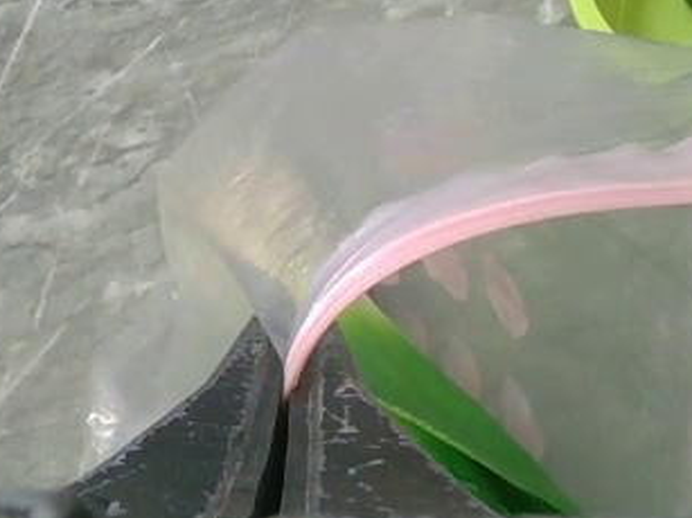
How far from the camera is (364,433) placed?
0.314 feet

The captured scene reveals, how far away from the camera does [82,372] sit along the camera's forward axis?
0.428 meters

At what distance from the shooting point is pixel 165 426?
0.317ft

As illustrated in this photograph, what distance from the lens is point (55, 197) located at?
468mm

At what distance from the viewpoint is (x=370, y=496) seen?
80mm

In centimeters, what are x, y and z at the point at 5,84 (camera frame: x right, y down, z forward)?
(-17.9, -9.2, 50.6)

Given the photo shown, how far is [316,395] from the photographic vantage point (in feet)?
0.350

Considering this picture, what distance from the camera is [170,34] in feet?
1.603

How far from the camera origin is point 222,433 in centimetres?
9.5

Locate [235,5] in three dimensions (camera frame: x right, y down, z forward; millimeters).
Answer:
(-56, -128, 484)

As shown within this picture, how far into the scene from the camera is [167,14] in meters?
0.495
